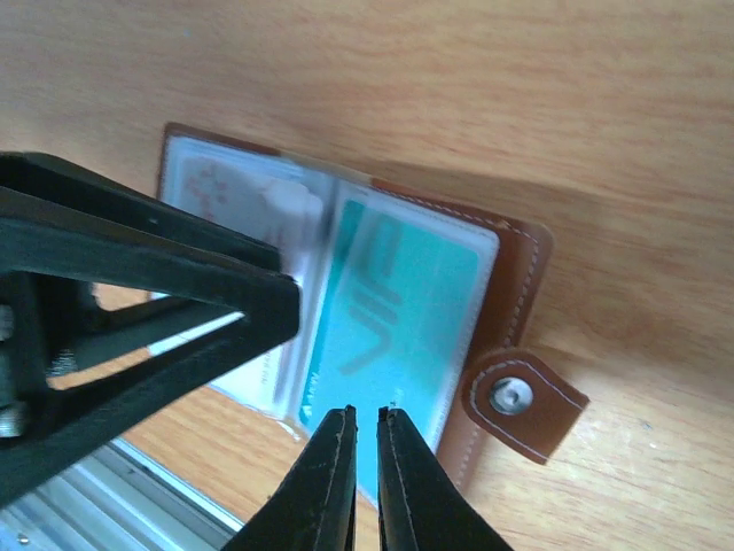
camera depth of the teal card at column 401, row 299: 0.14 metres.
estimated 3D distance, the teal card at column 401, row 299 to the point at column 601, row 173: 0.06 metres.
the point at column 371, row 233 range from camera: 0.14 metres.
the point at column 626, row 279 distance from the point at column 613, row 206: 0.02 metres.
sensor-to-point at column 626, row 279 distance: 0.12 metres.
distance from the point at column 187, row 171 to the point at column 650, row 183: 0.15 metres.
